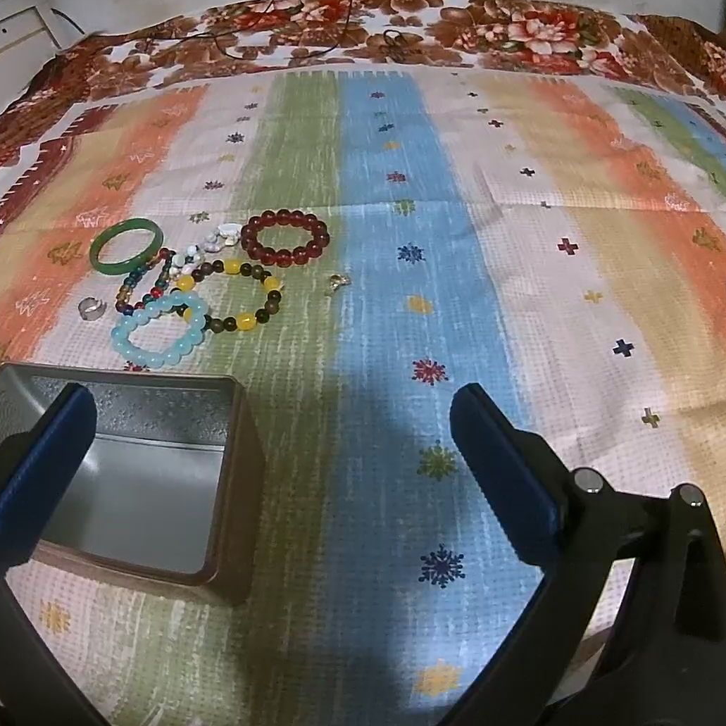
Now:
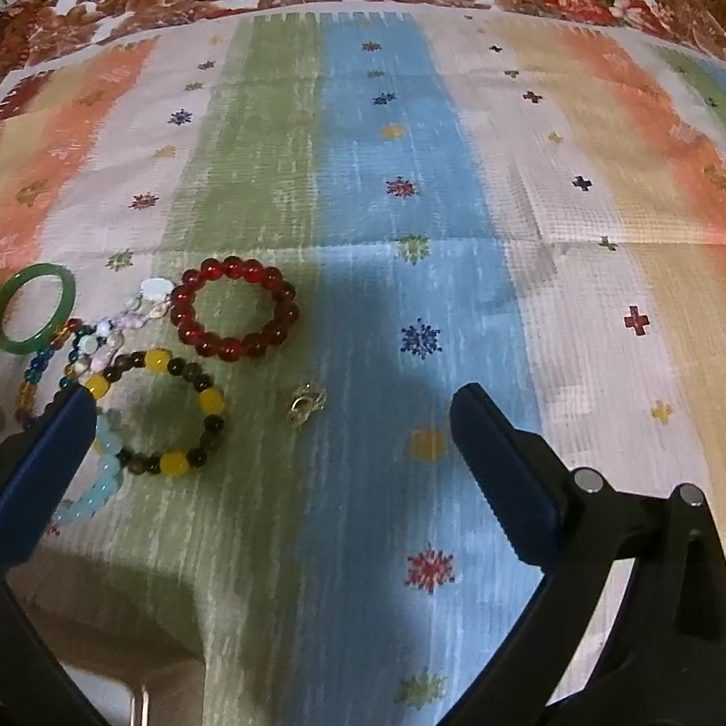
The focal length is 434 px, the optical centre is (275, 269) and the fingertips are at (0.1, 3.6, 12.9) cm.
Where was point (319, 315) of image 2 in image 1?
[343, 241]
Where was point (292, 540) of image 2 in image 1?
[331, 358]
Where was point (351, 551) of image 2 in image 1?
[372, 364]
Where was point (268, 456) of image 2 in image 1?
[312, 313]
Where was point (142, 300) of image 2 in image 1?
[219, 235]
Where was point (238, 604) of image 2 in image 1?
[293, 406]
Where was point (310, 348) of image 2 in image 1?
[338, 258]
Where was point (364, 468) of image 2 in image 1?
[378, 316]
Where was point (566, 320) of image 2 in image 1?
[512, 244]
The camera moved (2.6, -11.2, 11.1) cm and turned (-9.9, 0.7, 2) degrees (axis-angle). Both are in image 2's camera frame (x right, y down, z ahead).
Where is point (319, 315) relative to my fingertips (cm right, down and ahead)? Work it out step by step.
Same point in image 1: (343, 241)
Lens distortion: small
Without the rotation = (343, 241) rotated by (9.9, -0.7, -2) degrees = (337, 162)
Shift in y = 162 - 315 = -153 px
Pixels from centre = 162 - 269 = -107 px
Depth = (focal length * move down - pixels from centre * move ahead) / shift = (434 * (-11.2) - (-107) * 11.1) / (-153) = (-4860.8 - (-1187.7)) / (-153) = -3673.1 / (-153) = 24.0 cm
Right of the camera = (x - centre x) * depth / focal length = (319 - 275) * 24.0 / 434 = 2.4 cm
Down from the camera = (y - centre y) * depth / focal length = (315 - 269) * 24.0 / 434 = 2.5 cm
Offset = (right, down, depth) - fingertips = (2.4, 2.5, 24.0) - (0.1, 3.6, 12.9) = (2.3, -1.1, 11.1) cm
Would the fingertips close on that exact spot? no
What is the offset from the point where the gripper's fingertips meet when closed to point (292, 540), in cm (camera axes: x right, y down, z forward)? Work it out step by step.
Same point in image 1: (331, 358)
Lens distortion: too large to triangulate
Estimated depth: about 16.6 cm
Right of the camera: about 0.7 cm
Down from the camera: about 12.1 cm
Offset = (right, down, depth) - fingertips = (0.7, 12.1, 16.6) - (0.1, 3.6, 12.9) = (0.6, 8.5, 3.7) cm
Would the fingertips close on that exact spot? no
